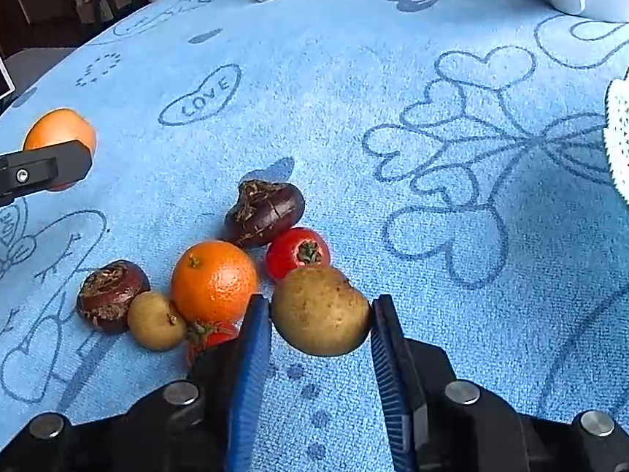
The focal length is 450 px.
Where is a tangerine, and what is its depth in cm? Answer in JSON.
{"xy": [214, 277], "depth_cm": 18.3}
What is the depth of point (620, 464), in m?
0.050
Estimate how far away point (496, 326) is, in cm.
16.9
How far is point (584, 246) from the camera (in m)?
0.184
